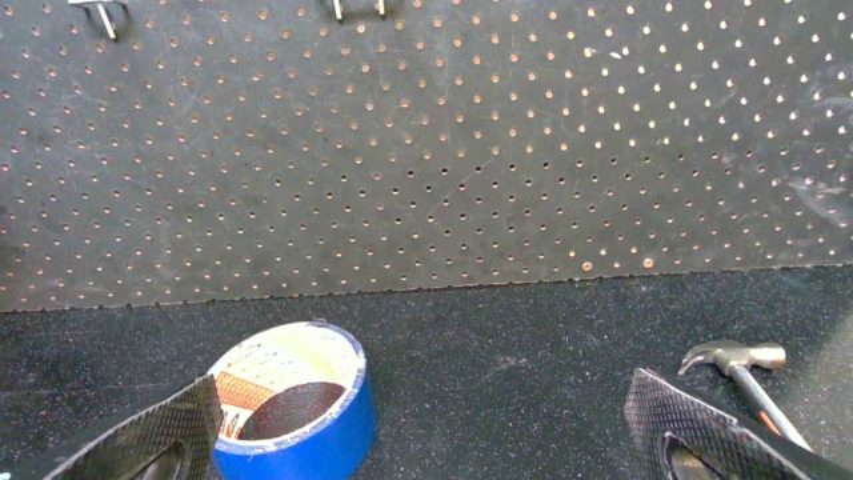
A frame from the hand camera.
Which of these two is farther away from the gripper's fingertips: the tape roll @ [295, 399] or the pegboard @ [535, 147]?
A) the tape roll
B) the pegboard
B
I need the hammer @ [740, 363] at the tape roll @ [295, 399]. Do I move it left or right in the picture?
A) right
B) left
B
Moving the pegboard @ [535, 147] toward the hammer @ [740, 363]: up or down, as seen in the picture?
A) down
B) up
A
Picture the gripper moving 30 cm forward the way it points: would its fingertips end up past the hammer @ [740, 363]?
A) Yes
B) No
A
